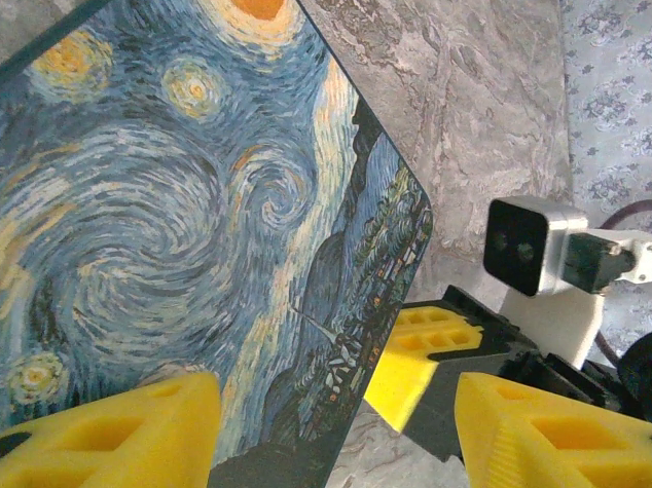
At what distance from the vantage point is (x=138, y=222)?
8.6cm

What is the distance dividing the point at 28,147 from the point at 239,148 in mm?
45

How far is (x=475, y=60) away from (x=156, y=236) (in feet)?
1.177

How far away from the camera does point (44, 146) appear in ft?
0.243

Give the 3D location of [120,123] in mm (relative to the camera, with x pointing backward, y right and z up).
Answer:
(-83, -43, 25)

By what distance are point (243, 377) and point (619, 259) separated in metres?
0.149

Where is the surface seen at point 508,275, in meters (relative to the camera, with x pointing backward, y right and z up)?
(-0.177, 0.080, -0.014)

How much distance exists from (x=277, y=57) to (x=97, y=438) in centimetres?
9.9

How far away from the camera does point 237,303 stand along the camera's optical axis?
0.103m

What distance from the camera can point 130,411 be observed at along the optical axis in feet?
0.236

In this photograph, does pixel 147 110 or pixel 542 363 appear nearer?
pixel 147 110

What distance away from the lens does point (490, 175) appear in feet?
1.224

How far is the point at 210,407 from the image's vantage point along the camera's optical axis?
0.088 metres

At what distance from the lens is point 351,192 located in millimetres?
132

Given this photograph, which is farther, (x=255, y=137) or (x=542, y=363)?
(x=542, y=363)

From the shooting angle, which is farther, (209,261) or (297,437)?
(297,437)

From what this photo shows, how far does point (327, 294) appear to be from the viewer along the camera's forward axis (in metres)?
0.125

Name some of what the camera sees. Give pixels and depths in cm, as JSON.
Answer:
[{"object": "marbled table", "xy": [460, 110], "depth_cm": 33.9}]
